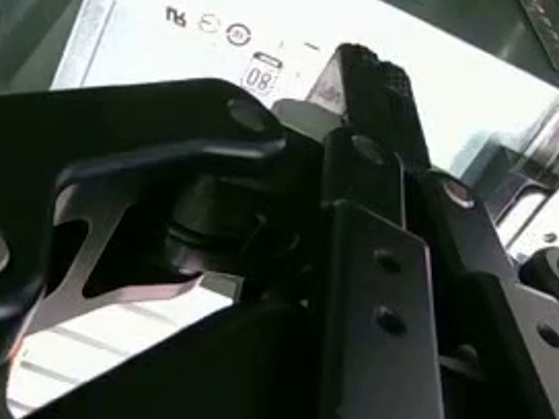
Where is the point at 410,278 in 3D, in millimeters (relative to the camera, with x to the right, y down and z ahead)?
(15, 8, 92)

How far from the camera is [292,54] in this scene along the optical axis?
0.716 ft

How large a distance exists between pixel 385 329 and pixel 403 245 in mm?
16

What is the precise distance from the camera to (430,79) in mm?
220

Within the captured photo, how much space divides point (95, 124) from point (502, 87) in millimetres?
149

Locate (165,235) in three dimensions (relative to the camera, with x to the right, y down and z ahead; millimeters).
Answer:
(-16, 3, 113)

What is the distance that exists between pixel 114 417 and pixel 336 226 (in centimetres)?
3.6

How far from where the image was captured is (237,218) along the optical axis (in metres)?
0.113

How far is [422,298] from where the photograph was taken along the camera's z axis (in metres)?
0.089

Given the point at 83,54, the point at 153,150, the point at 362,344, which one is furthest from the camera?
the point at 83,54

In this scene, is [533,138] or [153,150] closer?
[153,150]

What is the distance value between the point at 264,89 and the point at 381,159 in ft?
0.366

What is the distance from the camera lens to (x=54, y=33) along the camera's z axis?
1.028 ft

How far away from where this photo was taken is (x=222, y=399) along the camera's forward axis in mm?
77

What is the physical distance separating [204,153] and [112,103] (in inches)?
0.52

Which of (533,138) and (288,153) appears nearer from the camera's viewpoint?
(288,153)

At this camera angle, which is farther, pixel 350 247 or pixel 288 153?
pixel 288 153

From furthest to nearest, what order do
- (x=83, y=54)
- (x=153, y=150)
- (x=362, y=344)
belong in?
(x=83, y=54)
(x=153, y=150)
(x=362, y=344)

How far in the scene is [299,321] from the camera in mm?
89

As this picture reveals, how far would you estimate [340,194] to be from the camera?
4.14 inches

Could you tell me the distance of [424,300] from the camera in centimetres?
8.9

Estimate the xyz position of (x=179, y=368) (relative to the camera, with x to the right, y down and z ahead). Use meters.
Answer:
(-0.009, 0.015, 0.078)

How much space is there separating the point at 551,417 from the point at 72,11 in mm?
300
